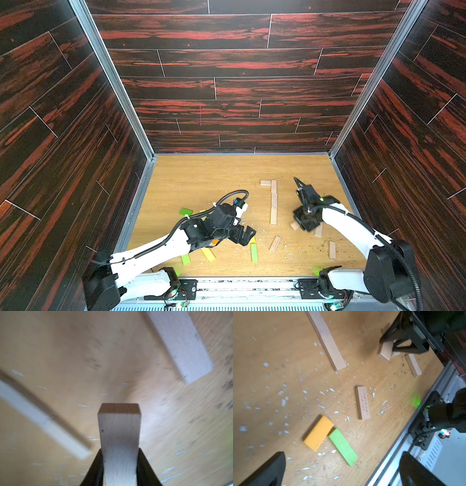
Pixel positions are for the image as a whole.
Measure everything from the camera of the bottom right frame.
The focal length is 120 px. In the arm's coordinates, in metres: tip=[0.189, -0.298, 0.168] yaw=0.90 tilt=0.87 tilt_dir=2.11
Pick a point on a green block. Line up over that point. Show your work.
Green block: pixel (343, 446)
Where the gripper would land: (309, 444)
Gap right in the image: about 0.070 m
Gap up in the image: about -0.007 m
Image right, in the arm's axes = (cos(yaw), sin(yaw)) = (cos(0.90), sin(0.90)) = (0.622, 0.783)
Image up, in the arm's axes = (-sin(yaw), cos(yaw)) = (-0.783, 0.622)
Move = gap right * image right + gap up * image up = 0.070 * (0.622, 0.783) + (-0.007) * (-0.783, 0.622) = (0.049, 0.050) m
Target = tip + move = (0.189, -0.298) + (0.049, 0.050) = (0.238, -0.248) m
Distance to move = sqrt(0.049^2 + 0.050^2) = 0.070 m
Lined up before moving (within 0.02 m)? 0.070 >= 0.02, so no
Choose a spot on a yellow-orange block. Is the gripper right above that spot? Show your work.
Yellow-orange block: pixel (318, 432)
Where the gripper would land: (309, 444)
Gap right in the image: about 0.016 m
Gap up in the image: about 0.019 m
Image right, in the arm's axes = (cos(yaw), sin(yaw)) = (cos(0.90), sin(0.90)) = (0.622, 0.783)
Image up, in the arm's axes = (-sin(yaw), cos(yaw)) = (-0.783, 0.622)
Move = gap right * image right + gap up * image up = 0.016 * (0.622, 0.783) + 0.019 * (-0.783, 0.622) = (-0.005, 0.024) m
Target = tip + move = (0.189, -0.298) + (-0.005, 0.024) = (0.184, -0.274) m
Distance to move = sqrt((-0.005)^2 + 0.024^2) = 0.025 m
Lined up (within 0.02 m)? 0.025 >= 0.02, so no
